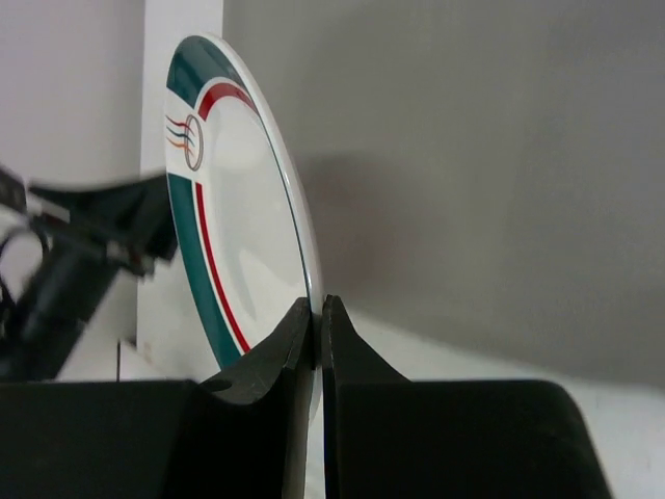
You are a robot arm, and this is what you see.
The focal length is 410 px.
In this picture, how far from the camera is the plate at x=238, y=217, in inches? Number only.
9.4
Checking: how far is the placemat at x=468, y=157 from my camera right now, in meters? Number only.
0.255
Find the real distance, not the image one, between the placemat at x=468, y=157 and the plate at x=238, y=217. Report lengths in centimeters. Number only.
14.5
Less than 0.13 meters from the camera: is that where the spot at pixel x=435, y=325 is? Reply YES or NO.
NO.
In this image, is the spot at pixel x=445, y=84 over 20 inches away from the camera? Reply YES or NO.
NO.
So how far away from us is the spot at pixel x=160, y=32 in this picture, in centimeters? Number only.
59.2
